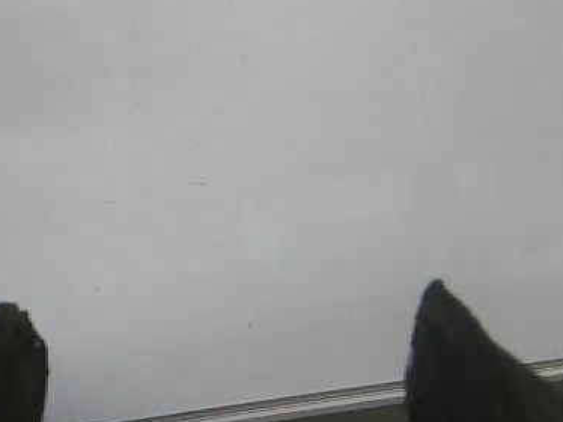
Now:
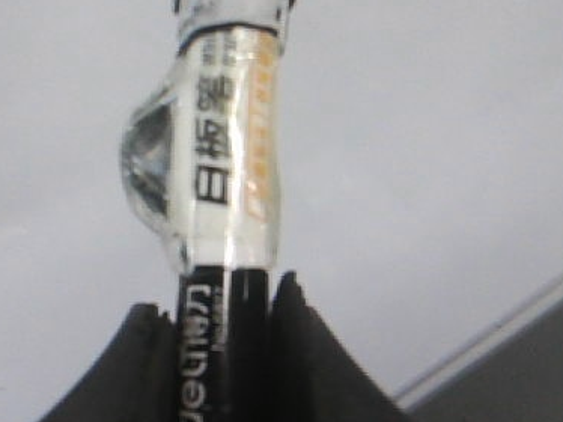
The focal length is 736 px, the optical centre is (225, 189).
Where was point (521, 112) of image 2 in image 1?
out of view
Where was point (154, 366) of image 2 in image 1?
on the gripper
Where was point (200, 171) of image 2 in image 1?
out of view
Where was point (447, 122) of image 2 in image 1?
out of view
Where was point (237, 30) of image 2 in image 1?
out of view
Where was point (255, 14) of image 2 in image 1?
out of view
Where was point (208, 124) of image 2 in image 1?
out of view
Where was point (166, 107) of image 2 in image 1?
out of view
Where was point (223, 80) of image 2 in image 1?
out of view
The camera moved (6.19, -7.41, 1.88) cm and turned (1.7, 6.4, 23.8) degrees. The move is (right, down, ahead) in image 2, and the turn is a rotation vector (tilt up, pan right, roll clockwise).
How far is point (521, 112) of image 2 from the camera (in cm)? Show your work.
Same point in image 1: out of view, so can't triangulate
Depth ≈ 41.4 cm
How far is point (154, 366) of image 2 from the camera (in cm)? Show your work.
Same point in image 1: it moves with the camera, so can't triangulate
Depth ≈ 10.2 cm
